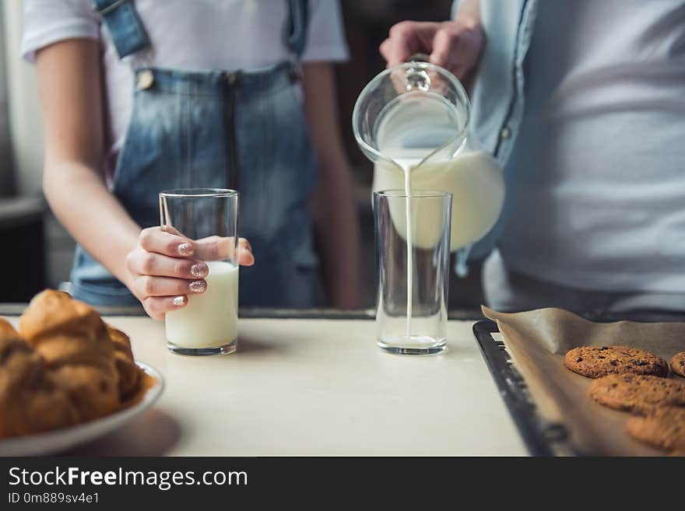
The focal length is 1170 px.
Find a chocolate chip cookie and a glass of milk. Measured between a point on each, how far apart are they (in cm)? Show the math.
Chocolate chip cookie: at (614, 361), depth ≈ 90.3 cm
Glass of milk: at (222, 264), depth ≈ 100.4 cm
Offset in the image plane ≈ 32.3 cm
Depth offset = 100.4 - 90.3 = 10.1 cm
Distance = √(offset in the image plane² + depth offset²) = √(32.3² + 10.1²) = 33.8 cm
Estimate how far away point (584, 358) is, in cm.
91.1
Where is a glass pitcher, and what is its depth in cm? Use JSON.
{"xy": [430, 146], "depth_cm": 107.2}
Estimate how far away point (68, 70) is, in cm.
120.7
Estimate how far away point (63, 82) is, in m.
1.204
